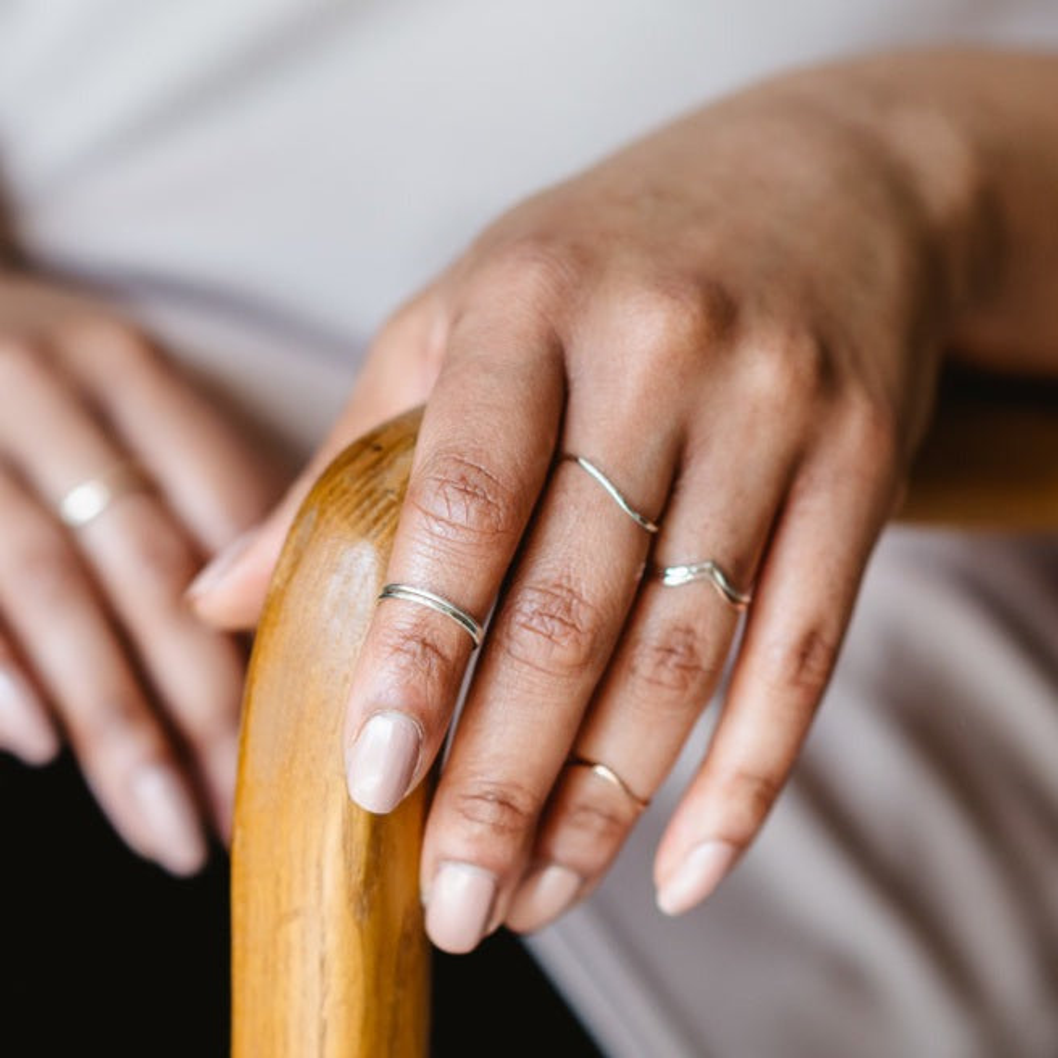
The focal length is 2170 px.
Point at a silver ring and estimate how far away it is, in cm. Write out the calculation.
Location: (436, 605)
Edge pixels: (387, 584), (484, 631)
Apparent size = √((484 − 387)² + (631 − 584)²) = 108 px
Actual size ≈ 1.7 cm
Depth = focal length × actual size / apparent size = 2170 × 1.7 / 108 = 34.2 cm
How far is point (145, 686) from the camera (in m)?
0.432
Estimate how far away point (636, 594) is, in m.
0.375
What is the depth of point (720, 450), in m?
0.381
